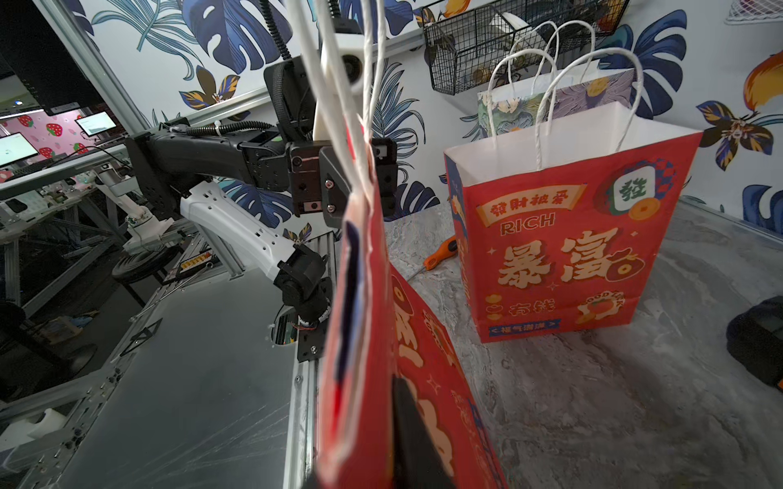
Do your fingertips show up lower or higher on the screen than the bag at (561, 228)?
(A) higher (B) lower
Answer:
B
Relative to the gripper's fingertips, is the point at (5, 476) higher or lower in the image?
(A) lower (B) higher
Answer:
A
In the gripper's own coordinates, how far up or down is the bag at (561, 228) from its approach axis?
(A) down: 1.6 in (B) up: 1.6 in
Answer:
A
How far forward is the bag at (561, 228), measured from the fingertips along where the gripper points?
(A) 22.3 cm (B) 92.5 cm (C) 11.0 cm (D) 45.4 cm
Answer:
A
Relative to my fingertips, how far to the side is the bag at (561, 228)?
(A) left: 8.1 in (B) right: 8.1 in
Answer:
B
